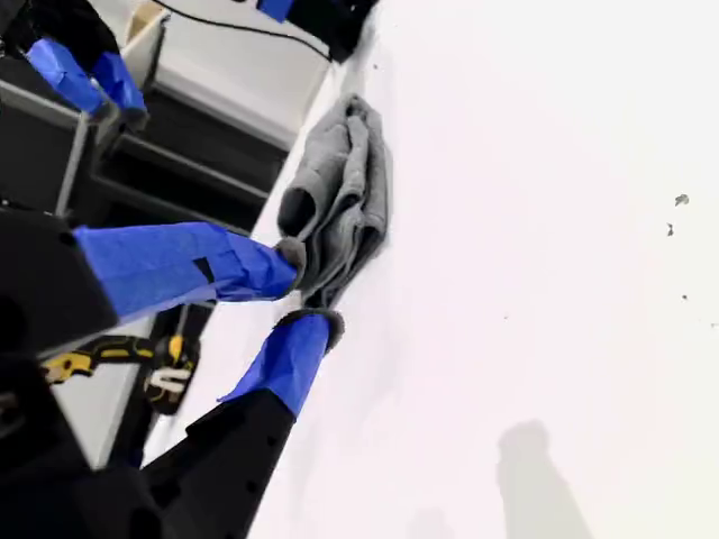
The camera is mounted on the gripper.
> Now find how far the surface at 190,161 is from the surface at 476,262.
About 246 centimeters, straight-line.
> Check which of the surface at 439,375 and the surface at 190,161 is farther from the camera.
It would be the surface at 190,161.
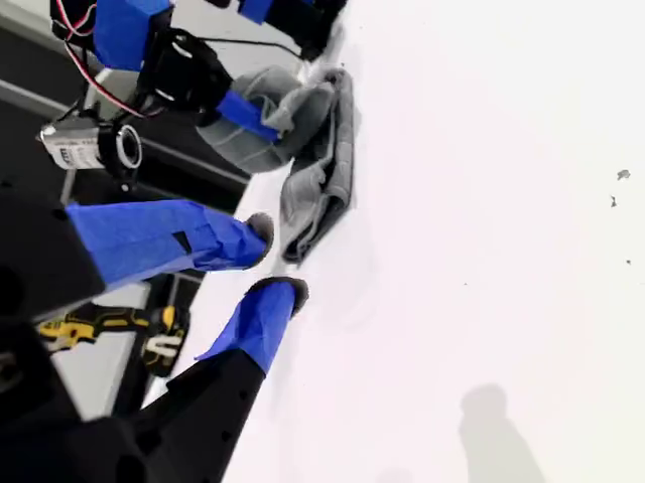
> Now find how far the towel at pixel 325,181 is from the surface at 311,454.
About 20 centimeters, straight-line.
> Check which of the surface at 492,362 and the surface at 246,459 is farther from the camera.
It would be the surface at 246,459.
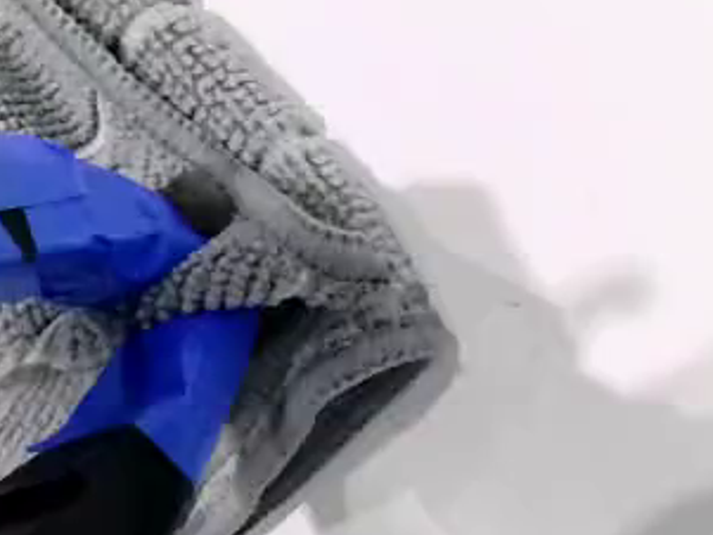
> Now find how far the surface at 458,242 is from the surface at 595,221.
About 2 centimeters, straight-line.
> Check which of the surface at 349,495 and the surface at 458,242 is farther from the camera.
It would be the surface at 349,495.
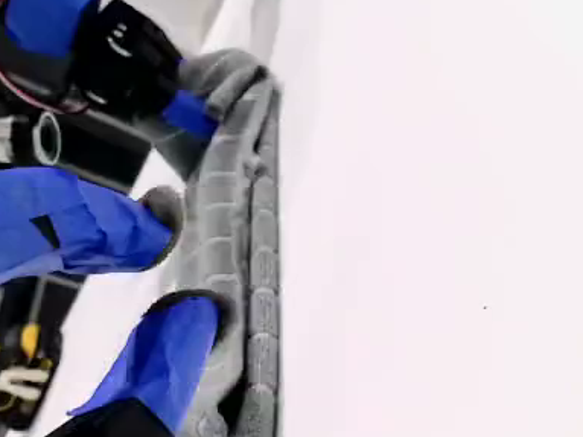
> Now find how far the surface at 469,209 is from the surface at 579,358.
About 6 centimeters, straight-line.
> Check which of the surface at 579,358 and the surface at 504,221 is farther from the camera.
It would be the surface at 504,221.
